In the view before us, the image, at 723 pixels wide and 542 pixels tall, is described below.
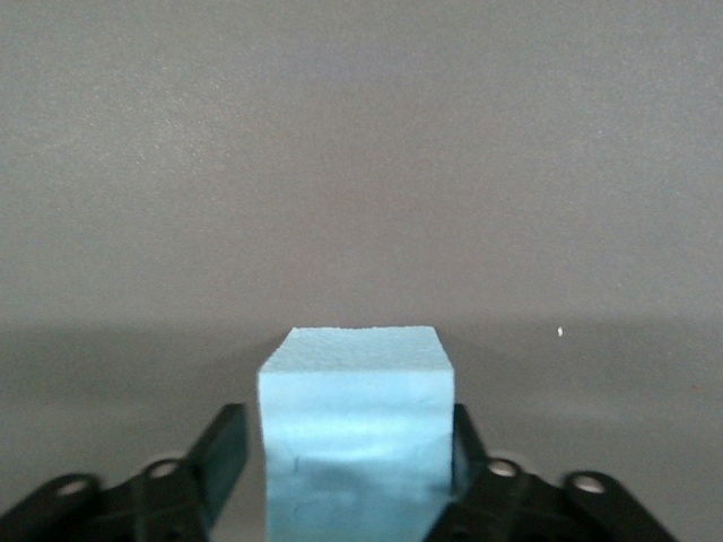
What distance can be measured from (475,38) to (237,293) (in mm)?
141

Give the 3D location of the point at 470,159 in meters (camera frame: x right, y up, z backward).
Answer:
(0.043, 0.046, -0.178)

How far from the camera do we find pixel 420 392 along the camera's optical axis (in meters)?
0.128

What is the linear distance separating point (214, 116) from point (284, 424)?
0.123 meters

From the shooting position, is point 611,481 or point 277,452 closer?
point 611,481

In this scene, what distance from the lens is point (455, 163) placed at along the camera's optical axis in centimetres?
17.8

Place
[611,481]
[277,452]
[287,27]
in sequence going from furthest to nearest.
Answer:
[287,27] → [277,452] → [611,481]

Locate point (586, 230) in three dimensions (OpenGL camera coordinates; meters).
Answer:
(0.092, 0.017, -0.181)

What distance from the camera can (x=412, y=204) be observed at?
17.9 cm

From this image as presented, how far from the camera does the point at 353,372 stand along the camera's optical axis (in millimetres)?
126

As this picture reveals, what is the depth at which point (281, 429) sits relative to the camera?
0.420 feet

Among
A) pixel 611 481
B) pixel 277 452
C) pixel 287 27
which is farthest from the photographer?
pixel 287 27

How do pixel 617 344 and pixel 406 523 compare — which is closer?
pixel 406 523

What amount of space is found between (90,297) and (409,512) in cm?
15.1

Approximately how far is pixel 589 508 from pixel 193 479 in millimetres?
95

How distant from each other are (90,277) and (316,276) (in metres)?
0.095

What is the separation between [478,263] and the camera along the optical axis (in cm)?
18.2

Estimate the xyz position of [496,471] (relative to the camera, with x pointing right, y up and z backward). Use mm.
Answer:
(33, -50, -110)

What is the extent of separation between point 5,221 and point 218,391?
11.2cm

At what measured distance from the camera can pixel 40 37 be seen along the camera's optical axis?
0.172 metres

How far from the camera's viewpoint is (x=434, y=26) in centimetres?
17.2

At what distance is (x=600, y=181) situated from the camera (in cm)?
17.9
